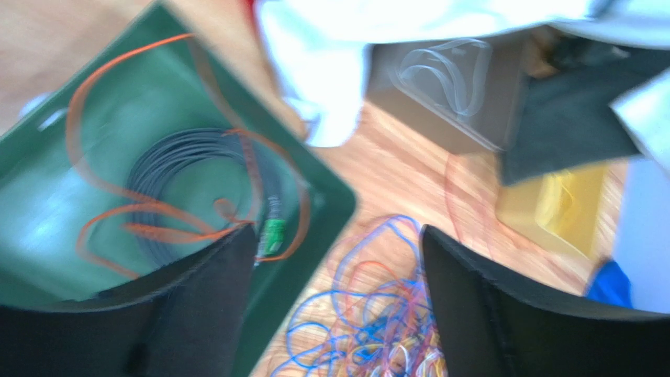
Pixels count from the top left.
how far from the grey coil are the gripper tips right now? 17.3 cm
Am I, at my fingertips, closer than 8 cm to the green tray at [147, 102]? No
